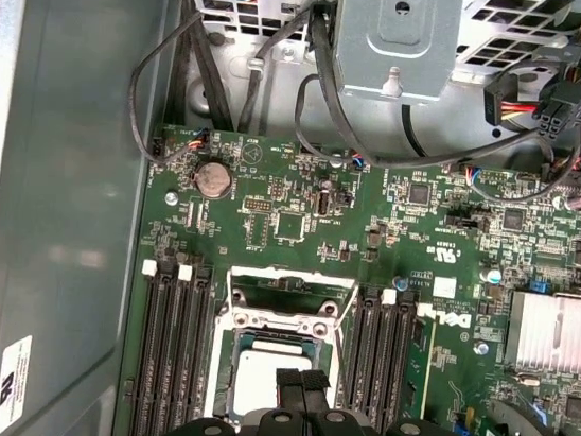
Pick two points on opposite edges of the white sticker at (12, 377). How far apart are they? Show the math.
Actual span: about 3.0 cm
Edge pixels: (6, 427), (17, 342)
Span in the image = sqrt((17 - 6)^2 + (427 - 342)^2) = 86 px
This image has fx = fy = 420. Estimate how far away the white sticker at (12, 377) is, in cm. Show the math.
Depth = focal length * actual span / span in the image = 420 * 3.0 / 86 = 14.7 cm
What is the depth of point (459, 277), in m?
0.249
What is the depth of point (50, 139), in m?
0.144
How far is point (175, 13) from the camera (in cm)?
25.5
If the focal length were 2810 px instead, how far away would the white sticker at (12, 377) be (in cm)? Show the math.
Depth = focal length * actual span / span in the image = 2810 * 3.0 / 86 = 98.0 cm
